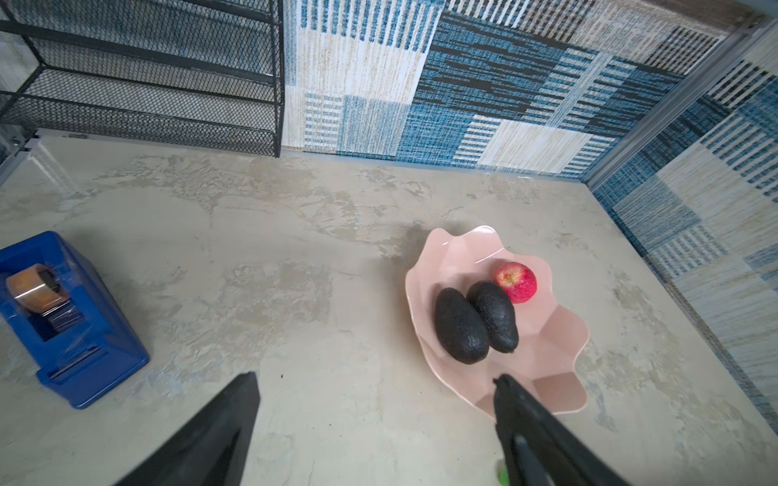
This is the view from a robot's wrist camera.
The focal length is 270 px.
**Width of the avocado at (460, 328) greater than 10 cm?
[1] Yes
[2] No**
[2]

